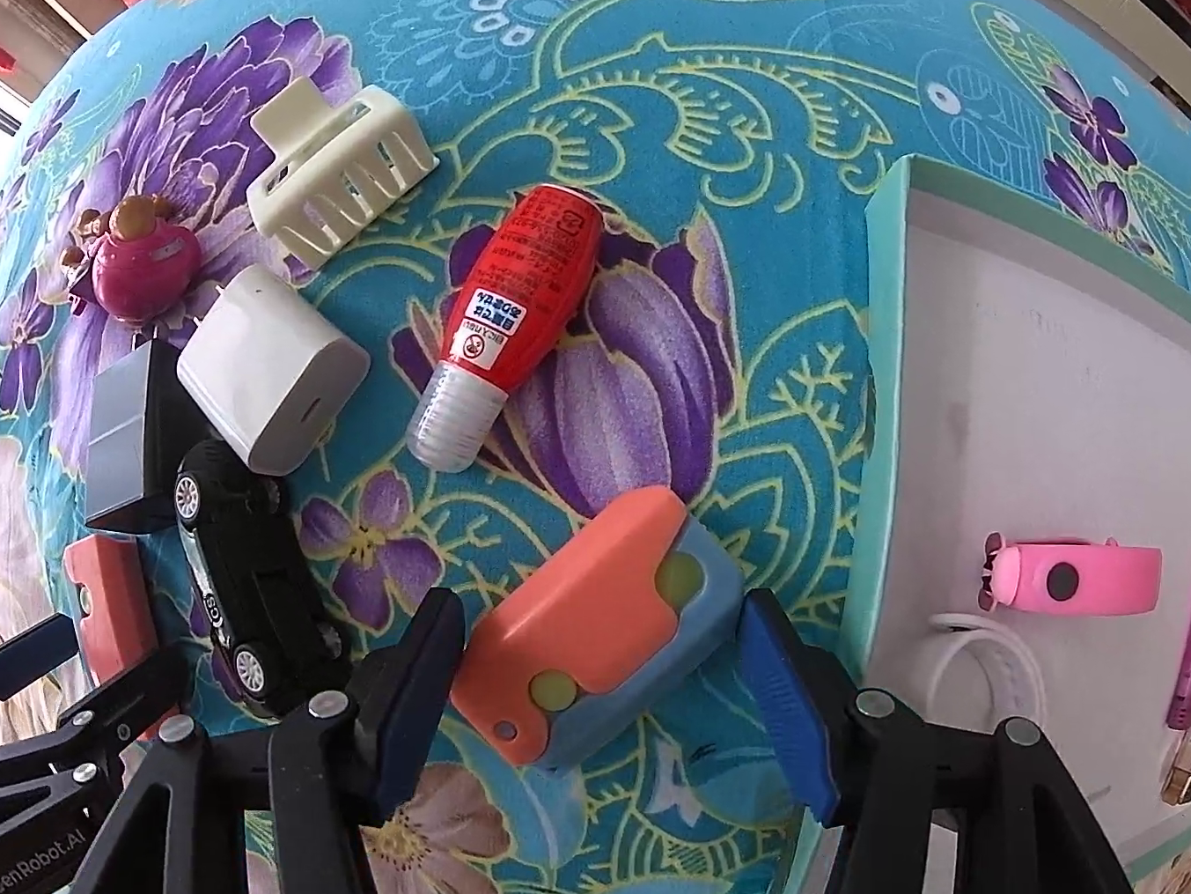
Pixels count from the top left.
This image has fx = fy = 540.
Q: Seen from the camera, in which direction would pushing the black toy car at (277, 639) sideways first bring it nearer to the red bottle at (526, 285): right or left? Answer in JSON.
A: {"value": "right"}
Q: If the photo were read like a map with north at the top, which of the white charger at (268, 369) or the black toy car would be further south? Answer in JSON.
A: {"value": "the black toy car"}
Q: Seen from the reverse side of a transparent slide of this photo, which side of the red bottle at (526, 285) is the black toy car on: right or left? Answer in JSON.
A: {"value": "right"}
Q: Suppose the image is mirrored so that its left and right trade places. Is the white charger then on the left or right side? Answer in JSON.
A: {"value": "right"}
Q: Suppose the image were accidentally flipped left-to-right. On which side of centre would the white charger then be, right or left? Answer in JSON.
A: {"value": "right"}
